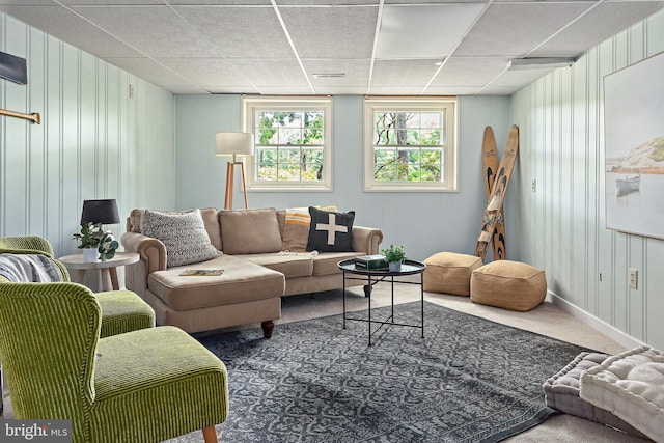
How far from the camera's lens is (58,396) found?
4.67ft

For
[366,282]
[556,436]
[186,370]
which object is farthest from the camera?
[366,282]

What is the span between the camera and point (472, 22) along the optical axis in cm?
312

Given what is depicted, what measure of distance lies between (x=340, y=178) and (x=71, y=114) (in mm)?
2961

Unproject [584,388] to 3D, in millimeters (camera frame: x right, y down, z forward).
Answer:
(1097, 725, 2059)

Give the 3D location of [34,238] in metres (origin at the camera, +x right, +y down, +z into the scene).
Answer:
(-1.77, 0.10, 2.83)

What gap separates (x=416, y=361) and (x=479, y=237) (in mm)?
2968

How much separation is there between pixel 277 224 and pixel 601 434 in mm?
3419

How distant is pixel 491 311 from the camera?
4.12m

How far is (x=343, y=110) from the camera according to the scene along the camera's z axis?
5.67 meters

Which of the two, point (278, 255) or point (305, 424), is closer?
point (305, 424)

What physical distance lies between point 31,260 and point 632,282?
360 centimetres

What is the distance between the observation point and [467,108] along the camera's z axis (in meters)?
5.66

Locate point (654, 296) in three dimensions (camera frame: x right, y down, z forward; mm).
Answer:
(2041, 473, 3004)

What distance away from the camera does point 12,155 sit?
3.10 meters

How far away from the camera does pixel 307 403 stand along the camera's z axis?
2301 mm

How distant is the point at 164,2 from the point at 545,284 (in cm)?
382

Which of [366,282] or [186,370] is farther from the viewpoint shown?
[366,282]

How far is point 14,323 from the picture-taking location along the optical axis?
1.41 m

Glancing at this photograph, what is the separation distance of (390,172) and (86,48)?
3478 millimetres

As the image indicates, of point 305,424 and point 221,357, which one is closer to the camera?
point 305,424

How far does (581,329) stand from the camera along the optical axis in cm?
363

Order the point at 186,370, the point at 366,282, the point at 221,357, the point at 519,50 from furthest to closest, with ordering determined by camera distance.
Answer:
the point at 366,282
the point at 519,50
the point at 221,357
the point at 186,370
